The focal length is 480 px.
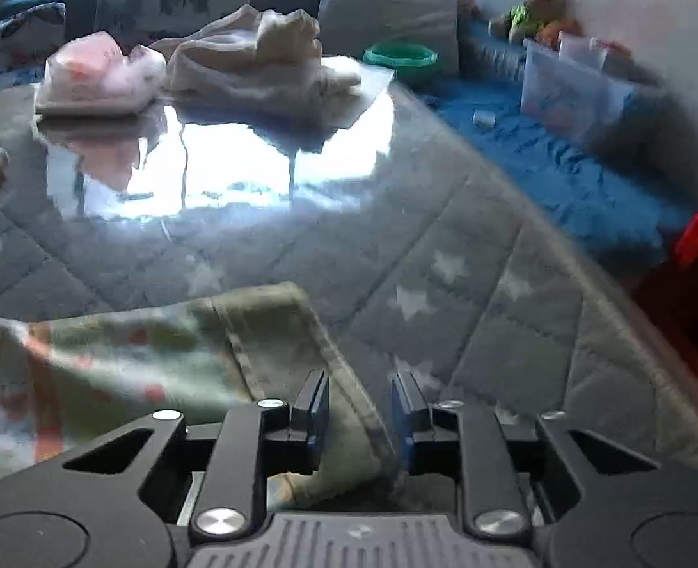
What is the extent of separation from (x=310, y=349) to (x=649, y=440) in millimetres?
154

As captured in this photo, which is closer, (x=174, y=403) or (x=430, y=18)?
(x=174, y=403)

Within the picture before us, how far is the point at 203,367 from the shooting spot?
0.18 metres

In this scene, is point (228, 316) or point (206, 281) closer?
point (228, 316)

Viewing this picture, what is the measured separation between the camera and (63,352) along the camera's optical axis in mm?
171

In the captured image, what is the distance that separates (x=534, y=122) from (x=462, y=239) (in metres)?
1.30

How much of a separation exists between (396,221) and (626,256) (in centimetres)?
83.7

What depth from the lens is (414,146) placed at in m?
0.38

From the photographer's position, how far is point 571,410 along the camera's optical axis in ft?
0.60

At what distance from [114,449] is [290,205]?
22.4cm

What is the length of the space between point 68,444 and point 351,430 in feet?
0.34

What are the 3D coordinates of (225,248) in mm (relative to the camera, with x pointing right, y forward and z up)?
(-66, 248, 18)

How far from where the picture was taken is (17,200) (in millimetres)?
269

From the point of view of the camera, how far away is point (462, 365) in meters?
0.20

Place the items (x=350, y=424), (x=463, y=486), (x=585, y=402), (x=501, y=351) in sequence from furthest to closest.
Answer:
(x=501, y=351) → (x=585, y=402) → (x=350, y=424) → (x=463, y=486)

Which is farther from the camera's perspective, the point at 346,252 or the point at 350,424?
the point at 346,252

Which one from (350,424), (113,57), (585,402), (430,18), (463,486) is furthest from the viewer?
(430,18)

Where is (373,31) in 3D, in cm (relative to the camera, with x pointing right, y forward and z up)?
(9.3, 166.3, 97.5)

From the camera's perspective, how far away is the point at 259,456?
0.256 ft

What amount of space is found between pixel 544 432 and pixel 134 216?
255 millimetres

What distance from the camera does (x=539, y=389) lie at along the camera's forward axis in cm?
19.3

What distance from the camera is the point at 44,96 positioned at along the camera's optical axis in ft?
1.23

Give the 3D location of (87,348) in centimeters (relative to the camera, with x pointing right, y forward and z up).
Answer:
(-10.8, 17.5, -2.7)
